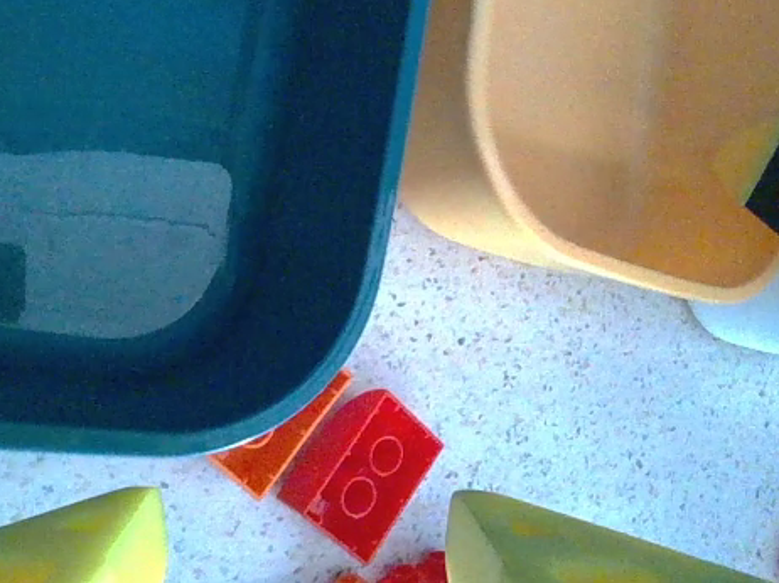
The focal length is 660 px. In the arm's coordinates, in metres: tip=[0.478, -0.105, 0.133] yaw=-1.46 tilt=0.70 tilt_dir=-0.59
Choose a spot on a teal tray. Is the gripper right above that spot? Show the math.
Teal tray: at (59, 81)
Spot straight below the gripper: (179, 446)
Offset right in the image ≈ -0.021 m
Offset up in the image ≈ 0.095 m
Image right, in the arm's axes = (cos(yaw), sin(yaw)) = (cos(-1.46), sin(-1.46)) = (0.111, -0.994)
Image up, in the arm's axes = (-sin(yaw), cos(yaw)) = (0.994, 0.111)
Move = offset right × image right + offset up × image up = -0.021 × (0.111, -0.994) + 0.095 × (0.994, 0.111) = (0.092, 0.031) m
New position = tip + move = (0.478, -0.105) + (0.092, 0.031) = (0.570, -0.074) m
Length of the move = √(0.092² + 0.031²) = 0.097 m
Lined up (within 0.02 m)? 0.097 ≥ 0.02, so no
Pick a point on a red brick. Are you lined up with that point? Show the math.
Red brick: at (359, 472)
Spot straight below the gripper: (179, 446)
Offset right in the image ≈ 0.073 m
Offset up in the image ≈ -0.022 m
Image right, in the arm's axes = (cos(yaw), sin(yaw)) = (cos(-1.46), sin(-1.46)) = (0.111, -0.994)
Image up, in the arm's axes = (-sin(yaw), cos(yaw)) = (0.994, 0.111)
Move = offset right × image right + offset up × image up = 0.073 × (0.111, -0.994) + (-0.022) × (0.994, 0.111) = (-0.014, -0.075) m
New position = tip + move = (0.478, -0.105) + (-0.014, -0.075) = (0.464, -0.180) m
Length of the move = √((-0.014)² + (-0.075)²) = 0.076 m
Lined up (within 0.02 m)? 0.076 ≥ 0.02, so no
